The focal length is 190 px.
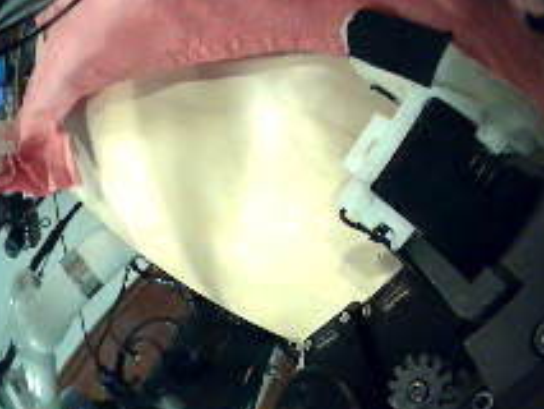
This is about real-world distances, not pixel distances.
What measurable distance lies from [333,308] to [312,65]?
16.4 cm

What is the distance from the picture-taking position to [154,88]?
10.0cm

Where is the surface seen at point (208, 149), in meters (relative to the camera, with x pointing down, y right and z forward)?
(-0.032, -0.038, 0.109)

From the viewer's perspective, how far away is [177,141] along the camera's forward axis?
11.6 centimetres

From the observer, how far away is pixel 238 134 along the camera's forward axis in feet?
0.32

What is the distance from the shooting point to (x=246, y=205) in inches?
4.73

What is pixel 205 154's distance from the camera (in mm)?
112

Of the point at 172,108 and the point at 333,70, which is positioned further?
the point at 172,108

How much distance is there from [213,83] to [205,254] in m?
0.14

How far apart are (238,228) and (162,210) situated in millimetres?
87

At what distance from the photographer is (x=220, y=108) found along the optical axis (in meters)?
0.09

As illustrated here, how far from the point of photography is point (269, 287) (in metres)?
0.16

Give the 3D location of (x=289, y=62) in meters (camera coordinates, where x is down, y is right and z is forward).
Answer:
(-0.059, 0.007, 0.069)

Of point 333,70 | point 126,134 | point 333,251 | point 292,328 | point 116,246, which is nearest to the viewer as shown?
point 333,70

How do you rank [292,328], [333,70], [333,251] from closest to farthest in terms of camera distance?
[333,70], [333,251], [292,328]

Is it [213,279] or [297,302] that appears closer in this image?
[297,302]

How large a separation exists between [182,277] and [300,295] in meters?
0.17

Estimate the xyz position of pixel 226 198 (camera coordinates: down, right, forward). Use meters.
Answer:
(-0.004, -0.030, 0.124)

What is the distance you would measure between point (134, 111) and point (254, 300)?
0.20 meters

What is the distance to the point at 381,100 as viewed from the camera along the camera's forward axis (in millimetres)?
63

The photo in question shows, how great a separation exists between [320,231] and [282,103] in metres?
0.07

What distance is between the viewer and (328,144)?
81 millimetres

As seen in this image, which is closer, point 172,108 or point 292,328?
point 172,108
